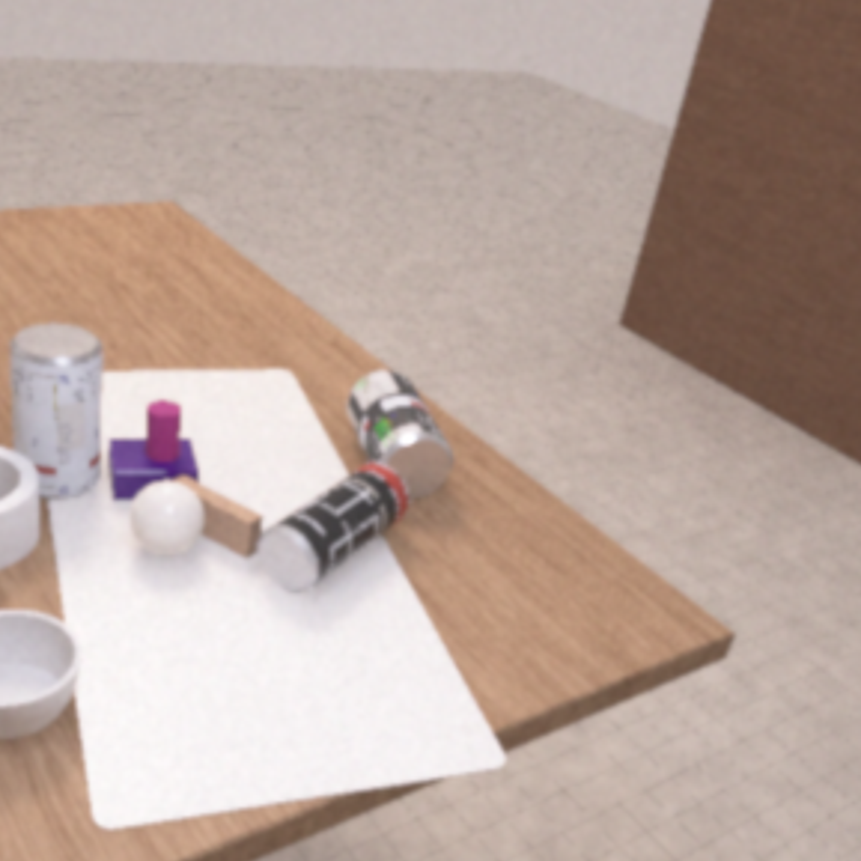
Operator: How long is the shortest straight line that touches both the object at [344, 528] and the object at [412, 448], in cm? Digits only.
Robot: 2
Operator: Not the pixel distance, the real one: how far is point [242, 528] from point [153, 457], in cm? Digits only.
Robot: 11
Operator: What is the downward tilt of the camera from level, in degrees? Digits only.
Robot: 28
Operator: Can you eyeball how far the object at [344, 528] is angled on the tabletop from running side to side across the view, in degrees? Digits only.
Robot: 59
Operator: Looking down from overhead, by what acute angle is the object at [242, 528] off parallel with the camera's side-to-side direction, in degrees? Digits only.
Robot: 30
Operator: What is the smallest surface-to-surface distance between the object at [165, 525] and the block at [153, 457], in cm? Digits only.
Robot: 4
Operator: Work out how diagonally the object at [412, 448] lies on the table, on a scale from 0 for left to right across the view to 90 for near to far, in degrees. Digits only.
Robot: 73
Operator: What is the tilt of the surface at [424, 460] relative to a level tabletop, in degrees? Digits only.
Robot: 90
